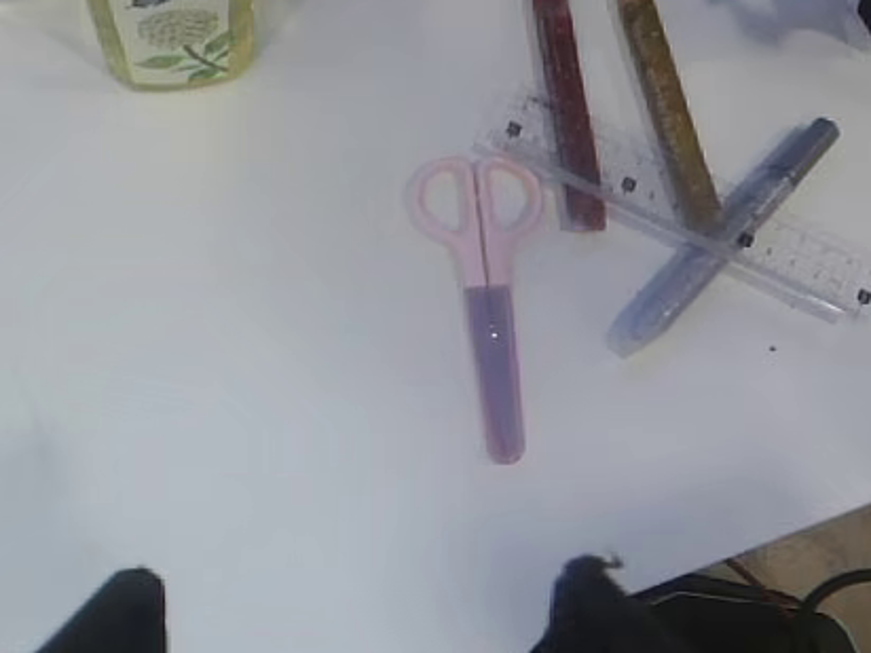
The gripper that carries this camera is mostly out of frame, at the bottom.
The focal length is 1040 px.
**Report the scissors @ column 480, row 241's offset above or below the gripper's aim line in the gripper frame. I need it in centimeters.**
2.9 down

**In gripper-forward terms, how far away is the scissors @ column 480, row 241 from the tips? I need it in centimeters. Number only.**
29.9

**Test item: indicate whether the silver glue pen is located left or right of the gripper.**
right

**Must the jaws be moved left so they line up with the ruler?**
No

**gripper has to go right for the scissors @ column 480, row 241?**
Yes

